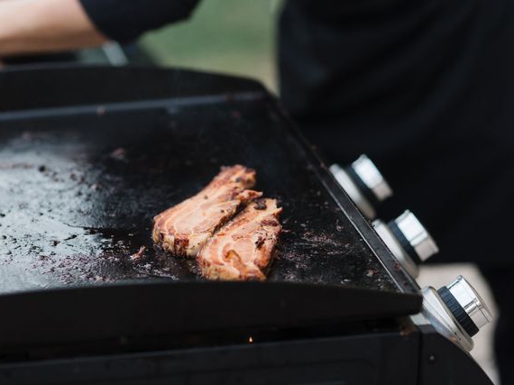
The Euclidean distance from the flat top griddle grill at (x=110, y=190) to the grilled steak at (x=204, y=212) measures 15.1 cm.
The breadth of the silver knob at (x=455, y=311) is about 5.1 cm.
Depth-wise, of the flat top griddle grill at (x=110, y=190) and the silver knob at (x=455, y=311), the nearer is the silver knob.
